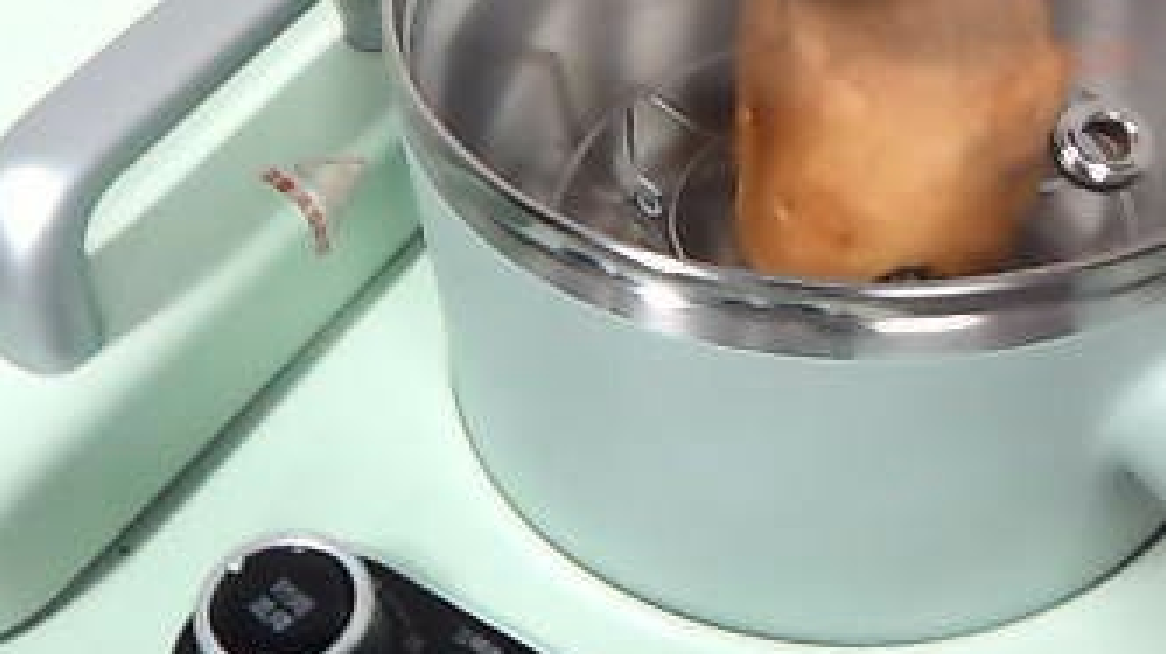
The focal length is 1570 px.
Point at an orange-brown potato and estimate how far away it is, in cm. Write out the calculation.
Position in the image: (898, 92)
Opposite edges: (737, 108), (1059, 108)
Size in the image = 1059 - 737 = 322 px
True size ~ 5.3 cm
Distance from the camera = focal length * true size / size in the image = 1570 * 5.3 / 322 = 25.8 cm
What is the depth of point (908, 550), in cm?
25.7
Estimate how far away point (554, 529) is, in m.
0.30
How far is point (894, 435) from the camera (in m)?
0.23
